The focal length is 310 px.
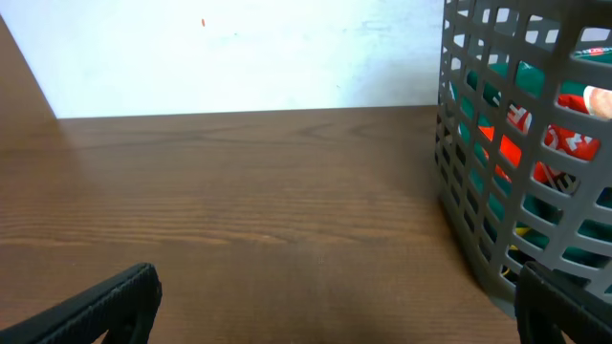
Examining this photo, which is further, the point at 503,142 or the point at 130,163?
the point at 130,163

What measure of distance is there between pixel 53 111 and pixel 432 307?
0.774m

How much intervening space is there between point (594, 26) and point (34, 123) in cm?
80.0

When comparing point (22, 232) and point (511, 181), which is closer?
point (511, 181)

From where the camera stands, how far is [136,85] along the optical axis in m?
0.599

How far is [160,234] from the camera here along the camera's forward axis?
1.133 ft

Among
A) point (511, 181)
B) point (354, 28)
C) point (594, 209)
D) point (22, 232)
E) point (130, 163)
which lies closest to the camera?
point (594, 209)

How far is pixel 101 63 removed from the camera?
0.576 m

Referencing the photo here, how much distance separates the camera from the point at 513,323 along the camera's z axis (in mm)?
245

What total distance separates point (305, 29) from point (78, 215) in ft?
1.442

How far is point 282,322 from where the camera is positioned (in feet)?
0.835

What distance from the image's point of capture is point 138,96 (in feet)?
2.013

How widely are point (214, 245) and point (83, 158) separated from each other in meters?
0.329

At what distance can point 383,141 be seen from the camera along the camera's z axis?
497 mm

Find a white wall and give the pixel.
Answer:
[239,48]

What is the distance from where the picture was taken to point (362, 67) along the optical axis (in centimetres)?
57.2

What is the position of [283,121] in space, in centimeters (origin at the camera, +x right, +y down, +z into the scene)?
(-4.6, -9.4, 57.5)

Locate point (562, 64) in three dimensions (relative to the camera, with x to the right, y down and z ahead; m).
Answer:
(0.117, -0.050, 0.142)
